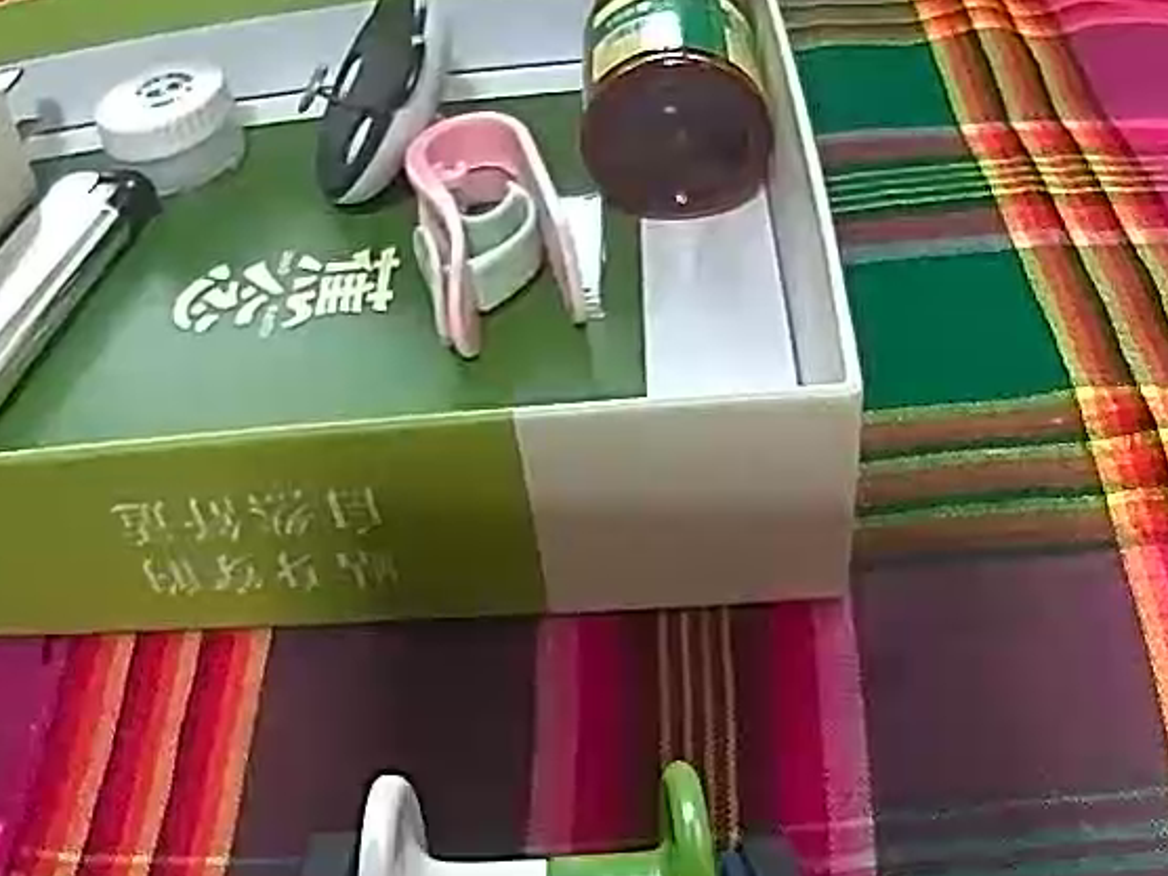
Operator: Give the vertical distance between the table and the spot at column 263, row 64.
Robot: 0.6 inches
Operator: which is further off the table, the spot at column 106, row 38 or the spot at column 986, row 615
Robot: the spot at column 106, row 38
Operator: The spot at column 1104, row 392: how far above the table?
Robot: 0.0 inches
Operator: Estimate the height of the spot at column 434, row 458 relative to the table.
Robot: 1.3 inches
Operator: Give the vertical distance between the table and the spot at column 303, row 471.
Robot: 1.2 inches
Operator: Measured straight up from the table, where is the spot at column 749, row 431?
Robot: 1.2 inches
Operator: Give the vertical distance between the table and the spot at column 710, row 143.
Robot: 0.7 inches
